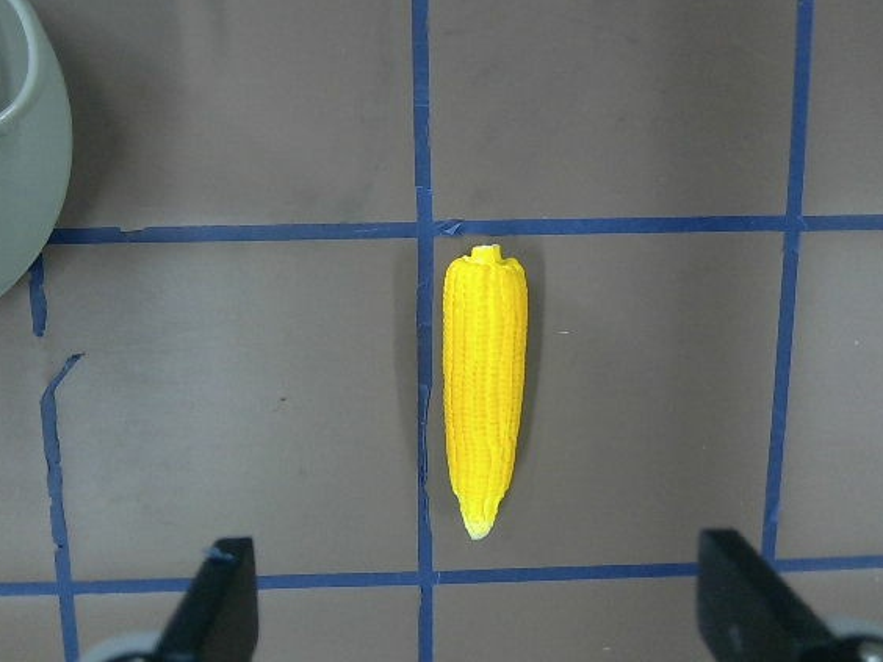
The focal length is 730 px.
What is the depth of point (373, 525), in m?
0.49
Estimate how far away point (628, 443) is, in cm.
48.8
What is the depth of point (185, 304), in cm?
46.4
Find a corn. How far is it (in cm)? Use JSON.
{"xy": [486, 388], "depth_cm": 43.4}
